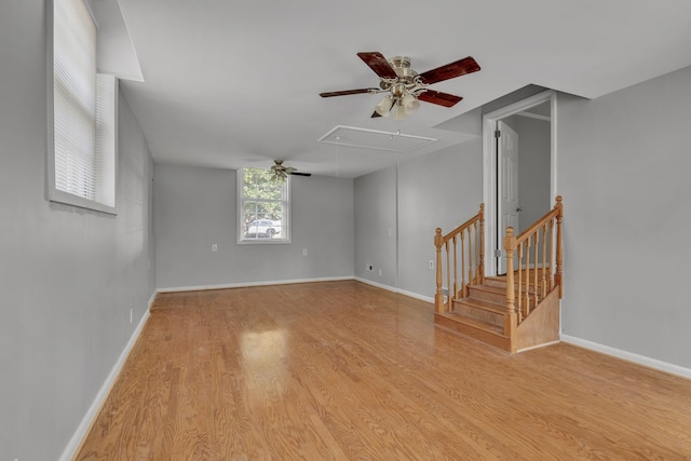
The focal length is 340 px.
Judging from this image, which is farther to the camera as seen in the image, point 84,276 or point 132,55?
point 132,55

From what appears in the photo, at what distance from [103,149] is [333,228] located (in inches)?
206

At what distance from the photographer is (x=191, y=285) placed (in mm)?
6320

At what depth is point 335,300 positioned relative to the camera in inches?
215

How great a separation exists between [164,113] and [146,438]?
2.90m

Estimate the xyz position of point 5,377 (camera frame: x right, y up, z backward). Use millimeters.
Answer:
(-1110, -480, -1127)

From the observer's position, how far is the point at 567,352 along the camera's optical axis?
10.3ft

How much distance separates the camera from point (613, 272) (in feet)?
9.95

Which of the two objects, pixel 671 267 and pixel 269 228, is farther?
pixel 269 228

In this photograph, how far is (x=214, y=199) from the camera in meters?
6.51

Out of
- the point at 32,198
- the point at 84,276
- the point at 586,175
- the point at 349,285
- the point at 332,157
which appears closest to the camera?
the point at 32,198

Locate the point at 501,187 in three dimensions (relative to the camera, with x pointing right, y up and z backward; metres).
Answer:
(1.97, 0.54, -4.35)

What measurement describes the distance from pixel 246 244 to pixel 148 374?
4.19m

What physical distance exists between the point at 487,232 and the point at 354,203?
375cm

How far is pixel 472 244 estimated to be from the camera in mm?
4578

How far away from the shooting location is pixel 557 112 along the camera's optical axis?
3.46 metres

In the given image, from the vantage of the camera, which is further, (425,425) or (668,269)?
(668,269)

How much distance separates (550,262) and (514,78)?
1.88 meters

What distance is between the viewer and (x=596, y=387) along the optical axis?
245cm

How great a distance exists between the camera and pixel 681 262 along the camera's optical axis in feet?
8.61

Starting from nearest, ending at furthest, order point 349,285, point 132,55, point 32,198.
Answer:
point 32,198 → point 132,55 → point 349,285

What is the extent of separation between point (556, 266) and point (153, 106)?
4195 millimetres

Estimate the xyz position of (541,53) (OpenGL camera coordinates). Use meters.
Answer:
(1.30, 1.18, -2.29)
